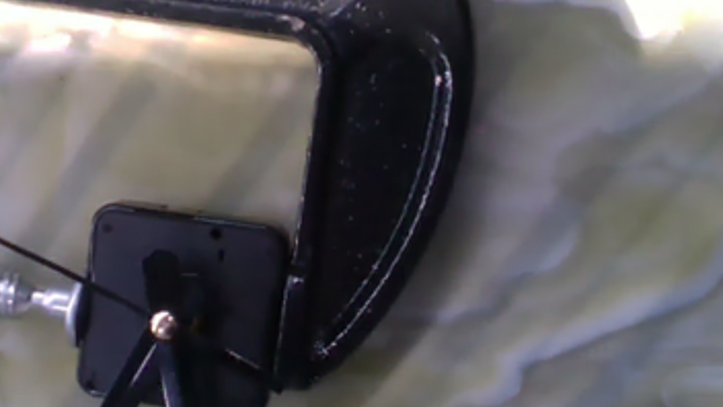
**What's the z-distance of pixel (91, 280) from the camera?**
Around 241 millimetres.

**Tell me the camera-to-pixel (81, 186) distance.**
Around 264 millimetres.

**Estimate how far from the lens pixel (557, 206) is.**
Around 265 millimetres.

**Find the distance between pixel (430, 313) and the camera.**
Around 268 millimetres.

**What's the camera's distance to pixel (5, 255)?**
Around 267 millimetres.

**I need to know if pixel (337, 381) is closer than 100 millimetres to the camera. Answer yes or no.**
No.

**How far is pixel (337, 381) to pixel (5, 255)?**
Around 106 millimetres.

